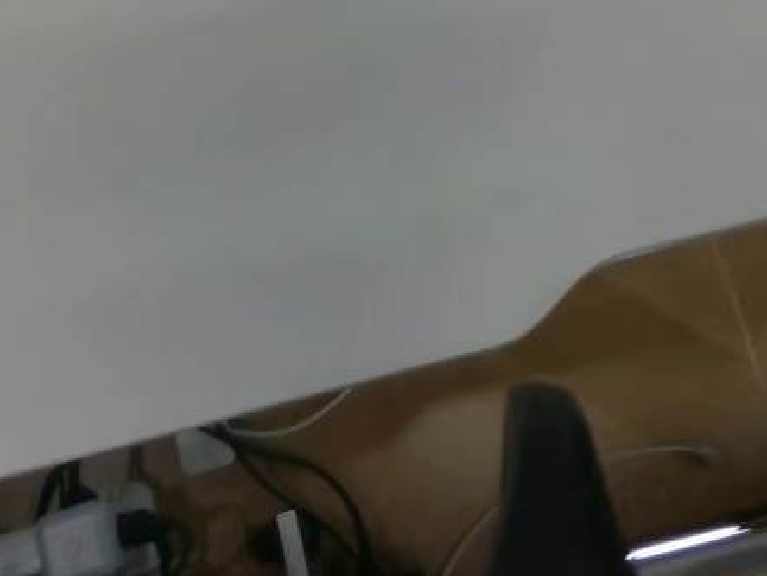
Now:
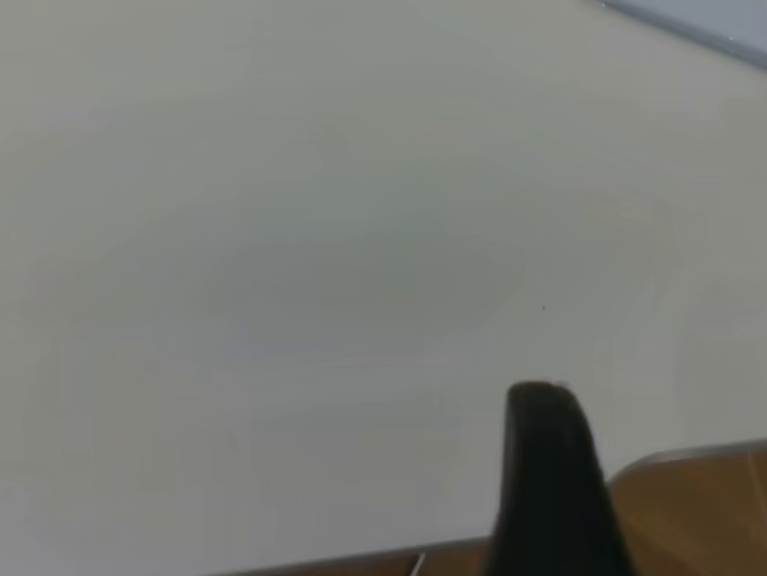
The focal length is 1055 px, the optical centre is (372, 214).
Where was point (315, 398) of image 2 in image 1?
[274, 239]
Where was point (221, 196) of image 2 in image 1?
[146, 34]
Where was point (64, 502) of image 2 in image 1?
[38, 370]
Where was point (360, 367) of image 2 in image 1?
[316, 202]
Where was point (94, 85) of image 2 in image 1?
out of view
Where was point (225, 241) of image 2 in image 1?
[158, 84]
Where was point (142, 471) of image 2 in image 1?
[111, 331]
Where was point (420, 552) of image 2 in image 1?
[396, 375]
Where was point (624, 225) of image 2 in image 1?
[573, 21]
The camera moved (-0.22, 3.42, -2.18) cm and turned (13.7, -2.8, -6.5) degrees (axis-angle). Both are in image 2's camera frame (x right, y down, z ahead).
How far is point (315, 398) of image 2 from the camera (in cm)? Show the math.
Same point in image 1: (274, 239)
Lens distortion: small
Corrected for the turn = (274, 239) rotated by (-13.7, 2.8, 6.5) degrees = (307, 488)
Parallax in y = 488 − 398 = 90 px
Pixels from centre = 488 − 214 = 274 px
Depth = (focal length × move down − pixels from centre × move ahead) ÷ parallax = (1055 × 3.42 − 274 × (-2.18)) ÷ 90 = (3608.1 − (-597.32)) ÷ 90 = 4205.42 ÷ 90 = 46.7 cm
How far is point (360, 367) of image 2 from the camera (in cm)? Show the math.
Same point in image 1: (316, 202)
Lens distortion: small
Corrected for the turn = (316, 202) rotated by (-13.7, 2.8, 6.5) degrees = (354, 454)
Parallax in y = 454 − 367 = 87 px
Pixels from centre = 454 − 214 = 240 px
Depth = (focal length × move down − pixels from centre × move ahead) ÷ parallax = (1055 × 3.42 − 240 × (-2.18)) ÷ 87 = (3608.1 − (-523.2)) ÷ 87 = 4131.3 ÷ 87 = 47.5 cm
